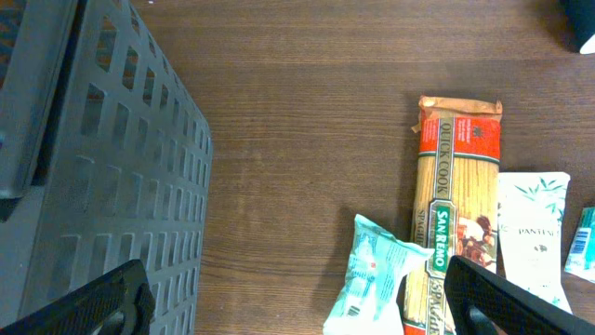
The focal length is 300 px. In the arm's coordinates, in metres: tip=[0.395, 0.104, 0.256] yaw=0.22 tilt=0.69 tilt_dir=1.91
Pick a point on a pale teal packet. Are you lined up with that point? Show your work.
Pale teal packet: at (385, 257)
Where the gripper would land if lowered vertically: (320, 249)
Gap right in the picture ≈ 0.067 m
Gap up in the picture ≈ -0.007 m
Picture right, in the arm's axes = (cos(yaw), sin(yaw)) = (cos(0.22), sin(0.22)) = (0.976, 0.218)
Picture up, in the arm's axes = (-sin(yaw), cos(yaw)) = (-0.218, 0.976)
Move = gap right × picture right + gap up × picture up = 0.067 × (0.976, 0.218) + (-0.007) × (-0.218, 0.976) = (0.067, 0.008) m
Target = tip + move = (0.395, 0.104) + (0.067, 0.008) = (0.462, 0.112) m
Length of the move = √(0.067² + 0.008²) = 0.067 m
Lined up (within 0.02 m)? 0.067 ≥ 0.02, so no
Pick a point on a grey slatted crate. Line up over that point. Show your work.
Grey slatted crate: at (125, 205)
Where the gripper would land if lowered vertically: (320, 249)
Gap right in the picture ≈ -0.112 m
Gap up in the picture ≈ 0.030 m
Picture right, in the arm's axes = (cos(yaw), sin(yaw)) = (cos(0.22), sin(0.22)) = (0.976, 0.218)
Picture up, in the arm's axes = (-sin(yaw), cos(yaw)) = (-0.218, 0.976)
Move = gap right × picture right + gap up × picture up = -0.112 × (0.976, 0.218) + 0.030 × (-0.218, 0.976) = (-0.116, 0.005) m
Target = tip + move = (0.395, 0.104) + (-0.116, 0.005) = (0.279, 0.109) m
Length of the move = √((-0.116)² + 0.005²) = 0.116 m
Lined up before moving (within 0.02 m)? 0.116 ≥ 0.02, so no
